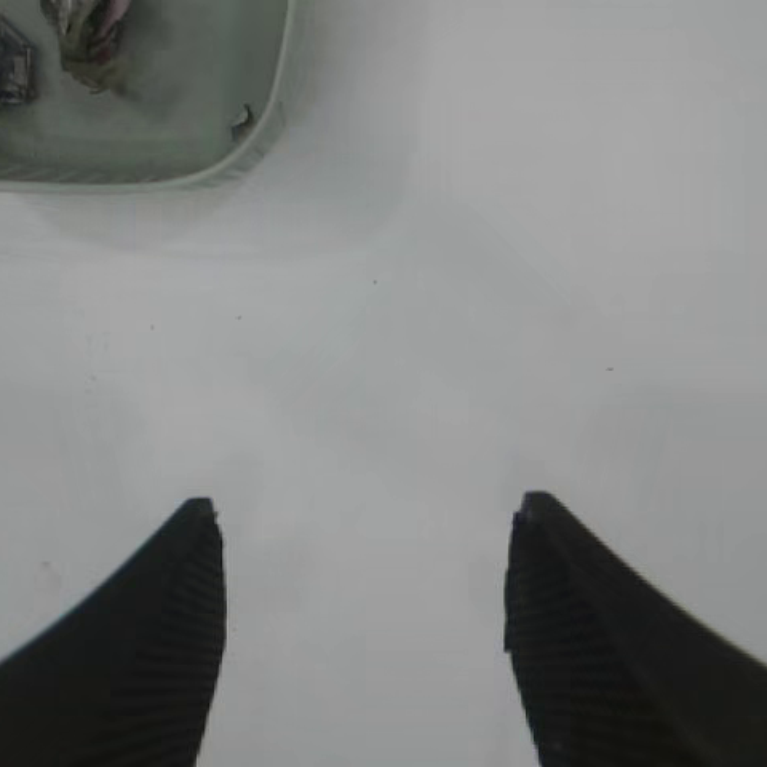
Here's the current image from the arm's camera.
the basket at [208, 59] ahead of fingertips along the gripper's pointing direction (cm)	22.4
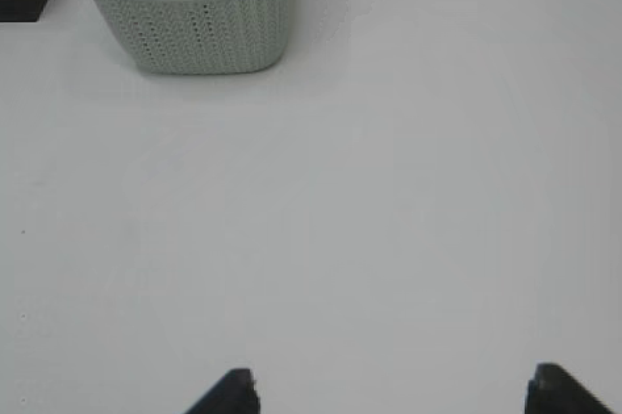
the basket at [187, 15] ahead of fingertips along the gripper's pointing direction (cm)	40.0
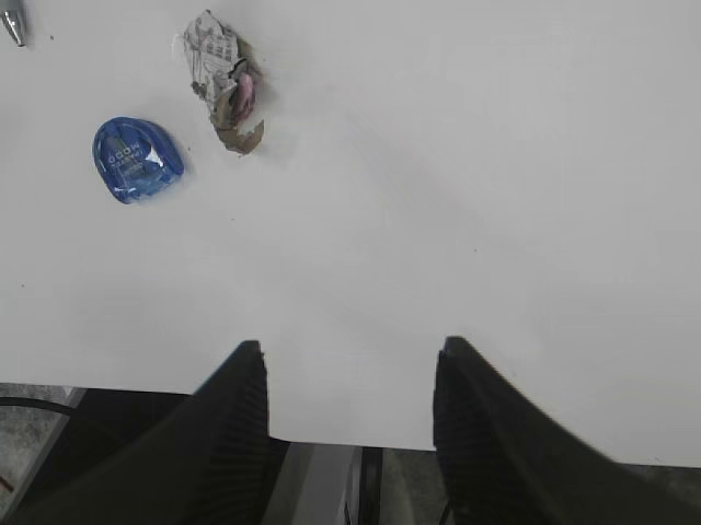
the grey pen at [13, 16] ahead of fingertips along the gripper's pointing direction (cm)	19.8
